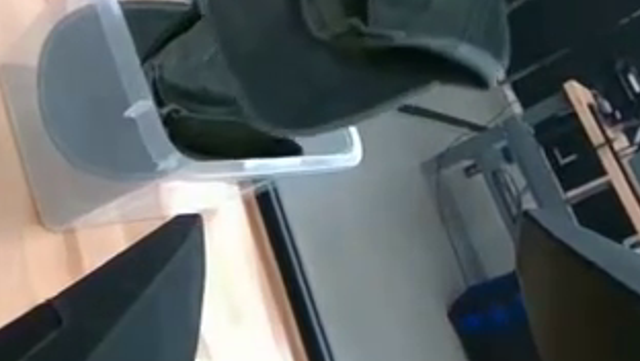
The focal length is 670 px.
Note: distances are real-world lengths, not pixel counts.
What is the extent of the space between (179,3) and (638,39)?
390.6cm

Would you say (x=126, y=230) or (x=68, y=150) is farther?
(x=126, y=230)

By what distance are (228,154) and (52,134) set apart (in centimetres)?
12.2

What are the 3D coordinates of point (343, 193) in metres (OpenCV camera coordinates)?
(0.094, 0.049, 2.718)

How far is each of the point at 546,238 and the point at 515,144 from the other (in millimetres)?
3374

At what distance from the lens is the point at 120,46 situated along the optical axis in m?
0.398

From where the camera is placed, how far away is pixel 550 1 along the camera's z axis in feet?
13.265

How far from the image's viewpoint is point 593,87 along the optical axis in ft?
11.061

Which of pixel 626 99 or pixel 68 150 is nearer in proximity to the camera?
pixel 68 150

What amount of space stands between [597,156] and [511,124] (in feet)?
1.437

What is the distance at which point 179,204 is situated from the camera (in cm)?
57.8

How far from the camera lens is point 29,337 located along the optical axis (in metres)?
0.066

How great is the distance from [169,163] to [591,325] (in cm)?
32.7

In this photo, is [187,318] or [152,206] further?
[152,206]

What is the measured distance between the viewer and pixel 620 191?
2.883m

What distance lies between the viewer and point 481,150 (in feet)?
11.508

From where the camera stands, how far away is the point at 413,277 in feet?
9.506

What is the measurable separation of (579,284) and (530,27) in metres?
4.324

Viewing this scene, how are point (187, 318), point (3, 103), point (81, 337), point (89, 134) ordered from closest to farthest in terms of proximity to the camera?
point (81, 337) → point (187, 318) → point (89, 134) → point (3, 103)

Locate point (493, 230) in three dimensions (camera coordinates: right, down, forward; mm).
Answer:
(896, 255, 3494)

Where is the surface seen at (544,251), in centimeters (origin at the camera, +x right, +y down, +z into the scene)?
(3.4, 1.0, 10.1)

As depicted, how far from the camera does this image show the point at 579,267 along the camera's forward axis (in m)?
0.090

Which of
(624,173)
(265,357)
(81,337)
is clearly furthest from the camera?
(624,173)
